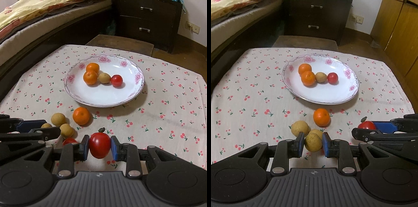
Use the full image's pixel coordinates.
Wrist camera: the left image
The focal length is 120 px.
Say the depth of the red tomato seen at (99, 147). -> 12.6 cm.
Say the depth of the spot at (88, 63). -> 31.9 cm.
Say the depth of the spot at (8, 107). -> 25.7 cm.
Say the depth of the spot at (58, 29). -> 43.7 cm.
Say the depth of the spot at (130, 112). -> 24.2 cm.
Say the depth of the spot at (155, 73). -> 31.5 cm.
